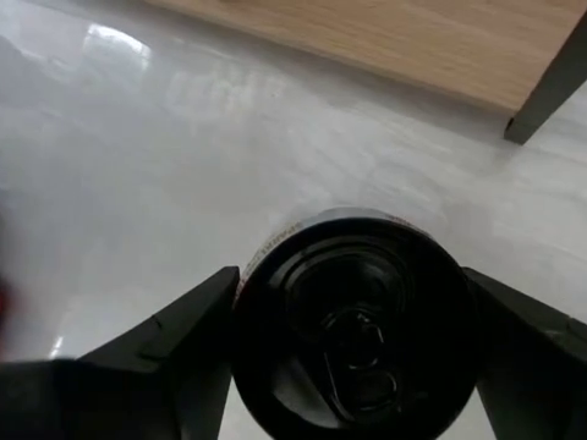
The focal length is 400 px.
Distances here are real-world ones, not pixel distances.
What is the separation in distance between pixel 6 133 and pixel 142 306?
8.42 inches

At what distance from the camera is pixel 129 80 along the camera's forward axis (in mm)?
318

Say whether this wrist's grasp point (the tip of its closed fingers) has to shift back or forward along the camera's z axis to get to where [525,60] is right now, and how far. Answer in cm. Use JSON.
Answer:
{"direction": "forward", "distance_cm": 6.5}

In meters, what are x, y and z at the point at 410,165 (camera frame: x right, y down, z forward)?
(0.071, -0.033, 0.236)

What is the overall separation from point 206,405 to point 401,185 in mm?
193

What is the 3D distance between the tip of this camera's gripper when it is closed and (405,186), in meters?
0.14

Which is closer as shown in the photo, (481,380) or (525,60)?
(481,380)

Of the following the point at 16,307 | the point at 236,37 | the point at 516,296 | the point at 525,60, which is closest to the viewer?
the point at 516,296

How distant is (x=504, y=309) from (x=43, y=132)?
390mm

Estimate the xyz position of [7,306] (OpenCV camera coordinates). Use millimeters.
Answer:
(-256, 77, 369)

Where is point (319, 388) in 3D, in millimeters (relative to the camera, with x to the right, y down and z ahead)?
(6, 37, 87)

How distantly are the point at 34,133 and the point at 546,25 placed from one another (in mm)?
389

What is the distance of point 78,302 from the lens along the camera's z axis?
33.6 centimetres

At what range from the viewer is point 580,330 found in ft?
0.22

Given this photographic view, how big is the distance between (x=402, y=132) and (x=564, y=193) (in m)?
0.09

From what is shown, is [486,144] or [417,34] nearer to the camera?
[417,34]

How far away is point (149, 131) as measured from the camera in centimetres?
31.0

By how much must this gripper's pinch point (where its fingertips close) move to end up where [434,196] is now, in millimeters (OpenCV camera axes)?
(67, -33, 122)

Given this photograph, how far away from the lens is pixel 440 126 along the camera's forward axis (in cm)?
22.9

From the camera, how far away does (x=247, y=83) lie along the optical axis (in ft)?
0.92

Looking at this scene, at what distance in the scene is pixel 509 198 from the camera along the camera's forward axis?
215 mm

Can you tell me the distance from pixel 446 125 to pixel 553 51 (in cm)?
6.7

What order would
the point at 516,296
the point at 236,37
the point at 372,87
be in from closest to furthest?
1. the point at 516,296
2. the point at 372,87
3. the point at 236,37

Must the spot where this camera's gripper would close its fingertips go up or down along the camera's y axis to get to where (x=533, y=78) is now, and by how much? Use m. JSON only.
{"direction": "up", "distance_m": 0.082}

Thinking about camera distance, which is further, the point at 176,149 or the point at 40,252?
the point at 40,252

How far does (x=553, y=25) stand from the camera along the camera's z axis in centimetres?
16.8

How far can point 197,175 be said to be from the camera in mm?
294
